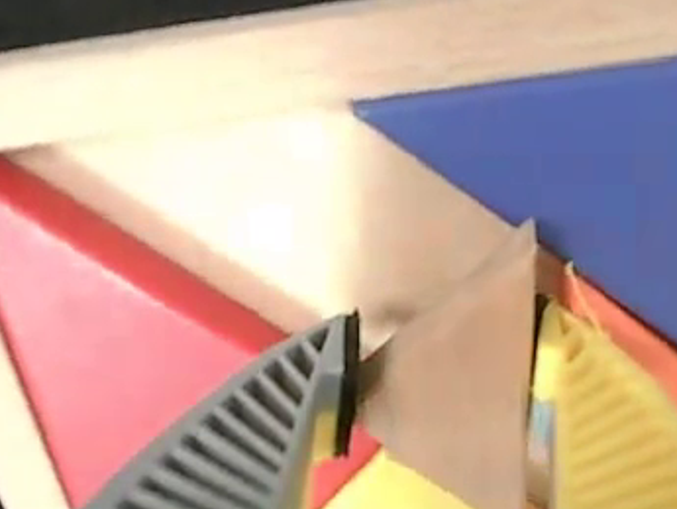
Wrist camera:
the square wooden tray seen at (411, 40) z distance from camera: 0.114 meters
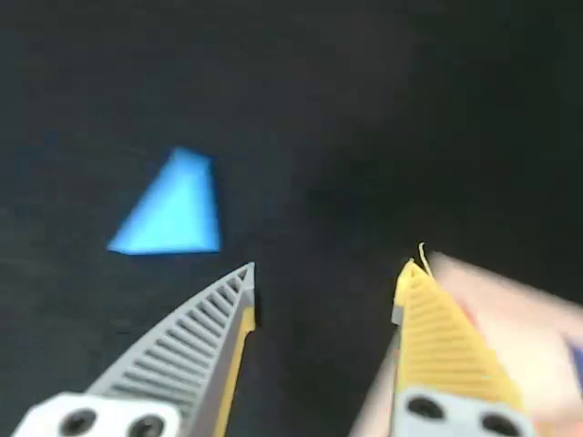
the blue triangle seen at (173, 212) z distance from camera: 0.152 meters
